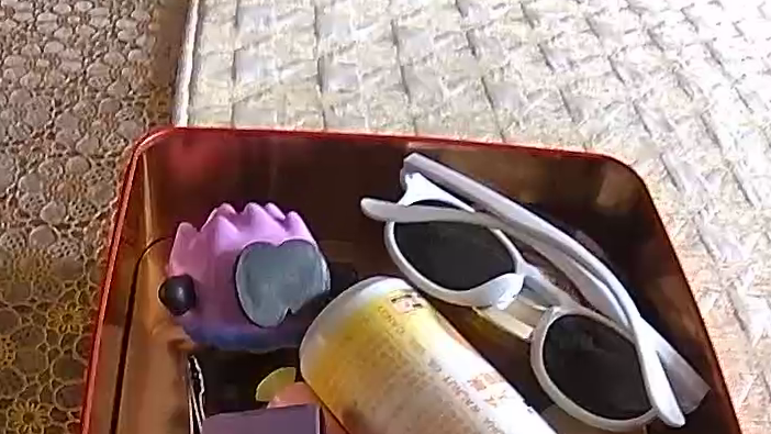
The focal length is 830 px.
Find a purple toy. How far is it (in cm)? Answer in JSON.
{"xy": [247, 271], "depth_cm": 24.3}
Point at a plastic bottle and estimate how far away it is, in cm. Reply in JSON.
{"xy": [424, 405], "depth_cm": 22.6}
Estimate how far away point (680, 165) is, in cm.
38.9
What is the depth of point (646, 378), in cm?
22.4
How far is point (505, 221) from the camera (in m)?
0.255
